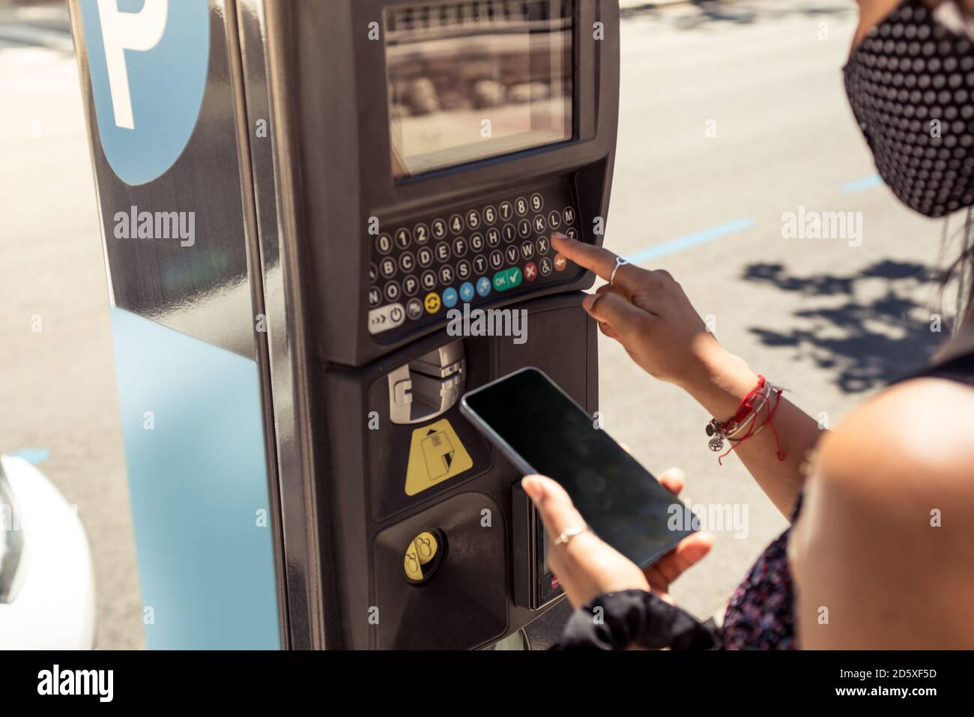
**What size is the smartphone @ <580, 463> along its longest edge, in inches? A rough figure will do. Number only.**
6

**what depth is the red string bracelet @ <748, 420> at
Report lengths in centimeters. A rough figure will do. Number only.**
105

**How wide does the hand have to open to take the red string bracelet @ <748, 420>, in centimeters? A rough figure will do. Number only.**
6

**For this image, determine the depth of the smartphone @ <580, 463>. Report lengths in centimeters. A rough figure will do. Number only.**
98

